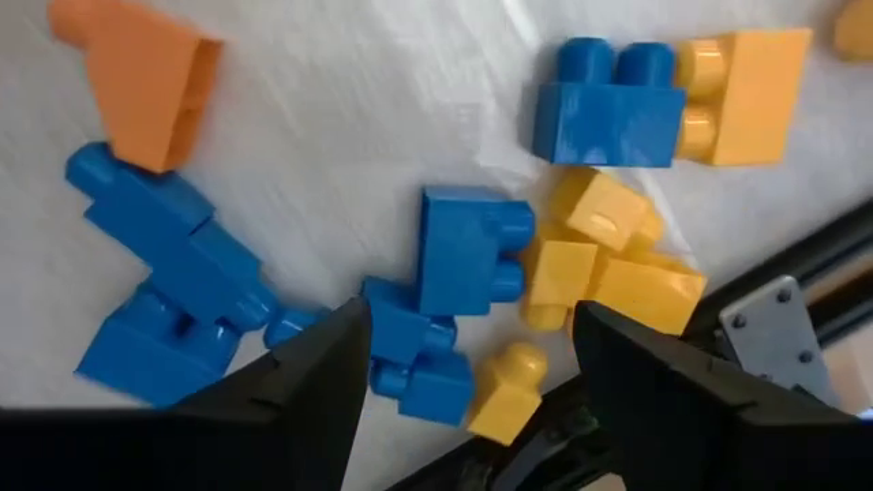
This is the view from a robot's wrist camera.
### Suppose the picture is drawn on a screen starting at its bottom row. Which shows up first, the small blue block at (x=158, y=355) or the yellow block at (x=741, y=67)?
The small blue block

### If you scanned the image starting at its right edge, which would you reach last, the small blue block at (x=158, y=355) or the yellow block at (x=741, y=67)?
The small blue block

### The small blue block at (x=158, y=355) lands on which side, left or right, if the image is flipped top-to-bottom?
Left

